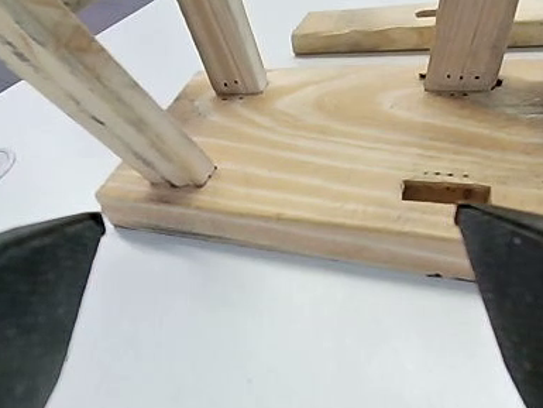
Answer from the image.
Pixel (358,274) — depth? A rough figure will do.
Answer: 0.20 meters
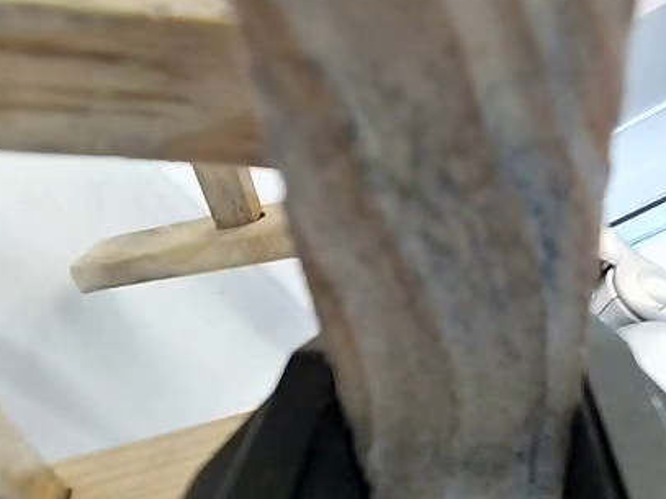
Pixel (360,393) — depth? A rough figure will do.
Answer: 0.06 meters
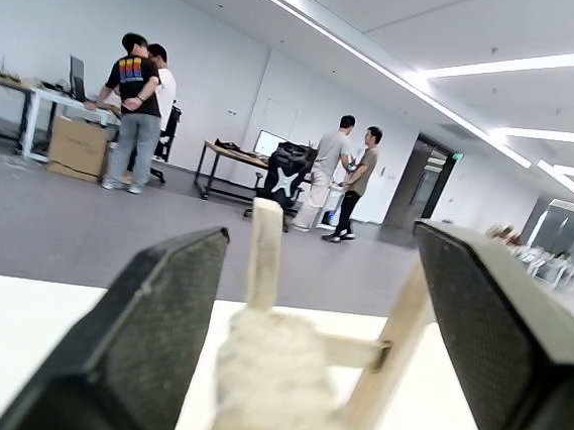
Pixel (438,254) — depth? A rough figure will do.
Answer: 0.08 meters
